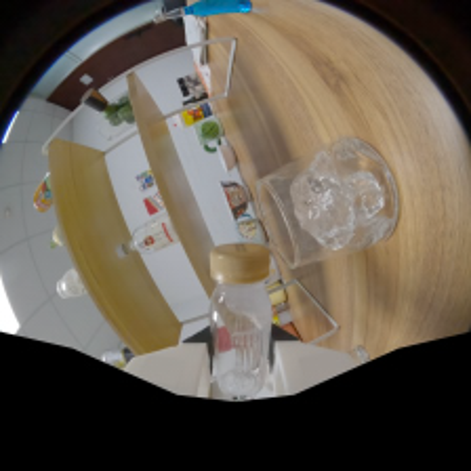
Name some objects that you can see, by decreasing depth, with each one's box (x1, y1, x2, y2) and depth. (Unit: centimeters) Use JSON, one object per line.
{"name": "yellow box", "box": [267, 282, 288, 305], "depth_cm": 65.8}
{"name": "wooden shelf", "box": [48, 139, 181, 355], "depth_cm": 23.3}
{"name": "clear glass bottle", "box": [118, 214, 179, 257], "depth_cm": 19.5}
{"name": "green plant", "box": [103, 97, 135, 126], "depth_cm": 14.8}
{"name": "clear glass cup", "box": [257, 139, 400, 269], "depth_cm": 8.6}

